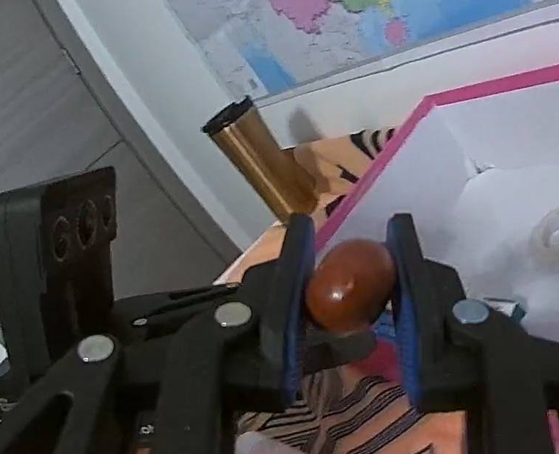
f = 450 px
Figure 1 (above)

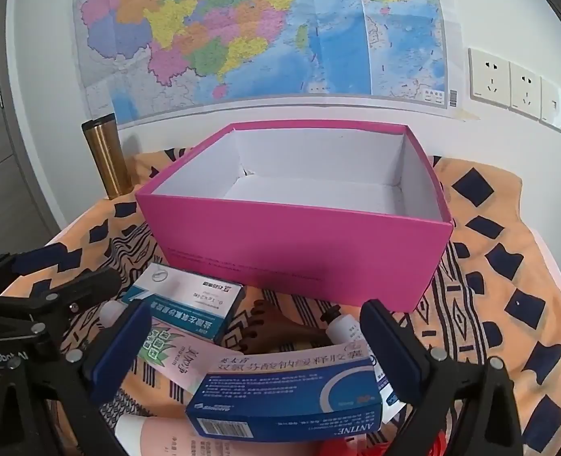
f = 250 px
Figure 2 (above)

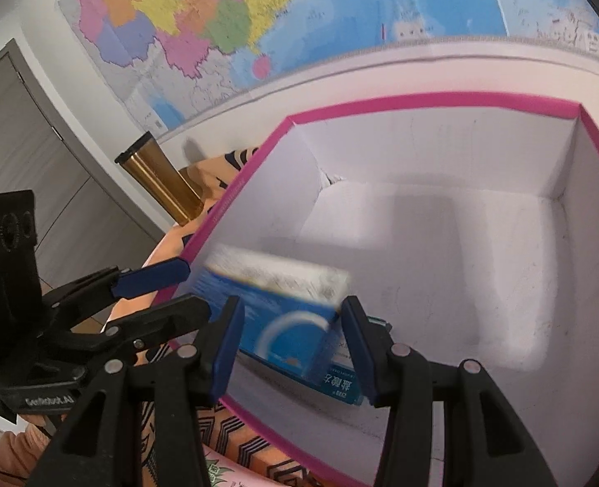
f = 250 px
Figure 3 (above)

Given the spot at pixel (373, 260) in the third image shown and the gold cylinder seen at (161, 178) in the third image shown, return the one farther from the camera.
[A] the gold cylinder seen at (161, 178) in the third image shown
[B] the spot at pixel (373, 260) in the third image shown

A

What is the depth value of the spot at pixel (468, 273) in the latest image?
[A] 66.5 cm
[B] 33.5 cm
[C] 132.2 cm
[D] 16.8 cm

D

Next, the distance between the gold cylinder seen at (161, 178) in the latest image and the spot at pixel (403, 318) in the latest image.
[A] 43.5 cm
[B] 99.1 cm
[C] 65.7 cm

A

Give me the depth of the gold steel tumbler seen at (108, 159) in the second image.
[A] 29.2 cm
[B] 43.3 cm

B

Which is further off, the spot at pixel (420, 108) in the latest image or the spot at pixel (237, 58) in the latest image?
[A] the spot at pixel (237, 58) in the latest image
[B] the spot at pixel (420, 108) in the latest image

A

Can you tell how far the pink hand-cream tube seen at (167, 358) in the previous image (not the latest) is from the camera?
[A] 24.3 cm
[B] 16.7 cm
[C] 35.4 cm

B

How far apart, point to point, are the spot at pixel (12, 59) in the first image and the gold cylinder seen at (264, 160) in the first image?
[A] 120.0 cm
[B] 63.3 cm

A

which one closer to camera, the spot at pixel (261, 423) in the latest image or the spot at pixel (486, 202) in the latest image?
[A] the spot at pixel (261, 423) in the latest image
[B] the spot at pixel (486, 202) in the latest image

A

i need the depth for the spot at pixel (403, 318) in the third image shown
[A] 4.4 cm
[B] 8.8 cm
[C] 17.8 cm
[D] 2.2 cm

C

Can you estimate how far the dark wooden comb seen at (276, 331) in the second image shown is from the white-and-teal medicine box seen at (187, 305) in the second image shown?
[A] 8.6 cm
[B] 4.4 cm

A

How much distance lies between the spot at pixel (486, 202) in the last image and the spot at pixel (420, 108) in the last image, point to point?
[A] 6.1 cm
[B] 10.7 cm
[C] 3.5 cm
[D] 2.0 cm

B

